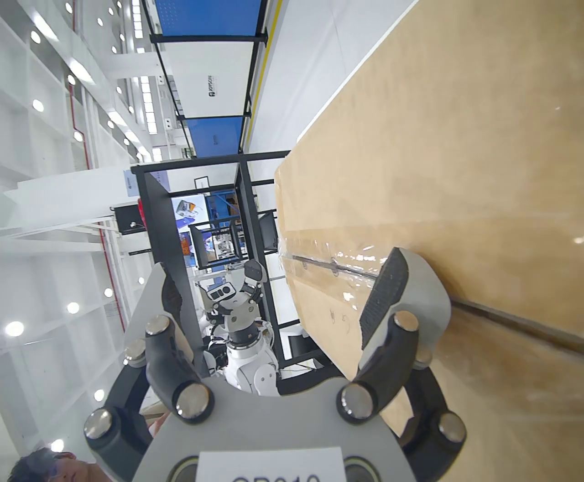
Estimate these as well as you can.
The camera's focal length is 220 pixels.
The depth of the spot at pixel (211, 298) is thirty-nine centimetres.
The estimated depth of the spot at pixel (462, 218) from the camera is nine centimetres.
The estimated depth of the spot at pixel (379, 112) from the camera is eleven centimetres.
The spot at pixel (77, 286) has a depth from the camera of four hundred five centimetres.
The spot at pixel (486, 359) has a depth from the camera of nine centimetres.
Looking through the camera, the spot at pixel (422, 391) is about seven centimetres away.
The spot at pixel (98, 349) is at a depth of four hundred fifteen centimetres.
